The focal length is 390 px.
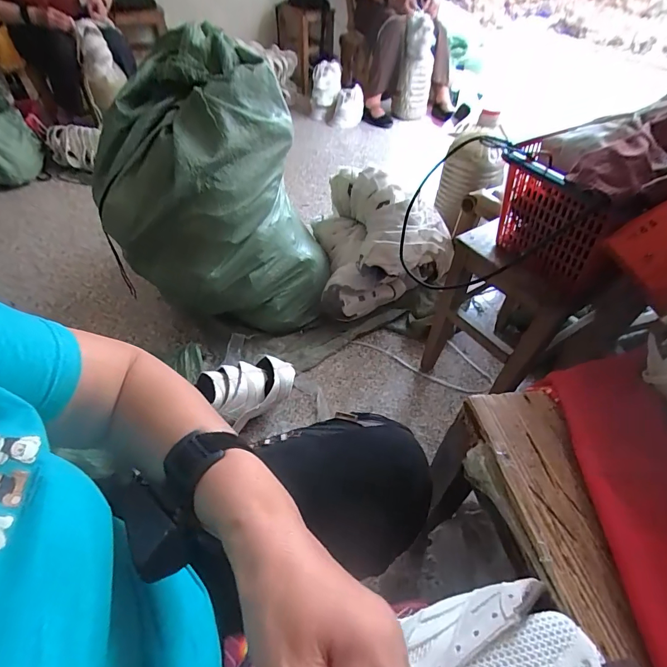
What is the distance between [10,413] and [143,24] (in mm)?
2605

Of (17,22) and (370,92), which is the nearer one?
(17,22)

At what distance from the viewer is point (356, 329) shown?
1.121 metres

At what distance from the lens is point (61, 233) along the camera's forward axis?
1.444 meters

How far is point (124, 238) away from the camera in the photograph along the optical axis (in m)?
0.802

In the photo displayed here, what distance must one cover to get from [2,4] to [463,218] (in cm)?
200.7

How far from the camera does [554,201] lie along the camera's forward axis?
54.2 centimetres

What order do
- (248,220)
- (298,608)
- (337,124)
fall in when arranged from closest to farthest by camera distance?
(298,608) < (248,220) < (337,124)

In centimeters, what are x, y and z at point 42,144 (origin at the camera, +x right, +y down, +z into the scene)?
(-127.2, -82.9, 172.1)

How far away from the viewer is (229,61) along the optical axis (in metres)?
0.852

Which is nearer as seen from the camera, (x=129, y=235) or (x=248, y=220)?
(x=129, y=235)

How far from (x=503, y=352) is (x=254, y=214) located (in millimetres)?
606

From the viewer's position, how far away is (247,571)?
0.680 feet

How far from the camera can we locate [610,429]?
1.264 ft

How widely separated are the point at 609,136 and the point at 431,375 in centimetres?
61.6

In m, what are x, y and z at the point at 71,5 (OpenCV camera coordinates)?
(-1.102, -1.380, 1.652)

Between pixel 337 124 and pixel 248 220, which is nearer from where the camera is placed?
pixel 248 220

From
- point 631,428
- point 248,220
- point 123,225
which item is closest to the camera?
point 631,428

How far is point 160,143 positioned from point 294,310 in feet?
1.609

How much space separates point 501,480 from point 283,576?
0.249 metres

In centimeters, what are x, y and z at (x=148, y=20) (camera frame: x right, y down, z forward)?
(-97.4, -164.3, 206.6)

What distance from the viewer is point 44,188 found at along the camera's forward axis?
1634 millimetres

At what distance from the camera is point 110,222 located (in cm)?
80.0
